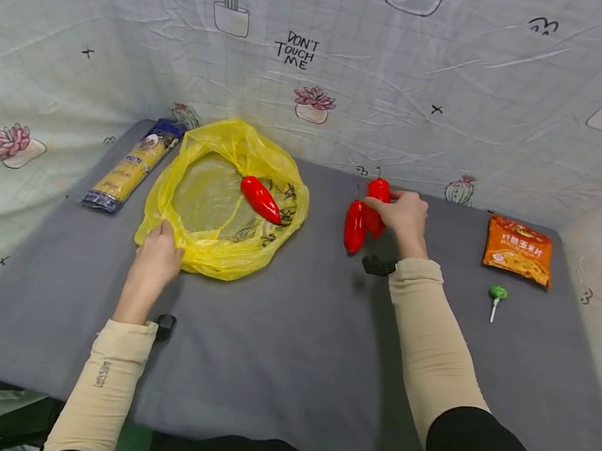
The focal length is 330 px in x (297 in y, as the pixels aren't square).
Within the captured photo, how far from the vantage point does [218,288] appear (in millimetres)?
547

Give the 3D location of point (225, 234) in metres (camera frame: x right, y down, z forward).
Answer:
(-0.144, 0.019, 0.610)

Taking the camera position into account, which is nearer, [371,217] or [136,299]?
[136,299]

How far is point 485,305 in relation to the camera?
62.4cm

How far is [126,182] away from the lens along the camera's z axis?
0.603 meters

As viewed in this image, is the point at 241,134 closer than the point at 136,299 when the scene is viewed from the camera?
No

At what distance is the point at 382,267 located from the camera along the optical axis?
515mm

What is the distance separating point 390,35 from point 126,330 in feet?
1.908

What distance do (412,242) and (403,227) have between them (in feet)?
0.096

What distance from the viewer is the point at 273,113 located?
677mm

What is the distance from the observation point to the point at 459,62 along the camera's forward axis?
0.515 m

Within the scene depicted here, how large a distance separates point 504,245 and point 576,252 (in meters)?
0.149

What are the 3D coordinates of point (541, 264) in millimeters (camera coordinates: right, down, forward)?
(483, 86, 685)

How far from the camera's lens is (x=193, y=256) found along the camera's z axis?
0.536 m

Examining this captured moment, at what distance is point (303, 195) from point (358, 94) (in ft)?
0.731

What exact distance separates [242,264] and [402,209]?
277 millimetres

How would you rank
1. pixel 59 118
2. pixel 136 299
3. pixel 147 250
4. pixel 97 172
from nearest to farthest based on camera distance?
1. pixel 136 299
2. pixel 147 250
3. pixel 59 118
4. pixel 97 172

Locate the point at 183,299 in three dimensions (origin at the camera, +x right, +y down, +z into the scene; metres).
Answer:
(-0.192, 0.134, 0.525)

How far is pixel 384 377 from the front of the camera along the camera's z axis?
0.526 m

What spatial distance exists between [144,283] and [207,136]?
0.386 metres

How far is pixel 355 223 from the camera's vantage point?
0.644m

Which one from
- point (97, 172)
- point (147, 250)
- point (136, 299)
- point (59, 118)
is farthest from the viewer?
point (97, 172)

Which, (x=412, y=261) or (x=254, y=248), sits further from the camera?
(x=254, y=248)
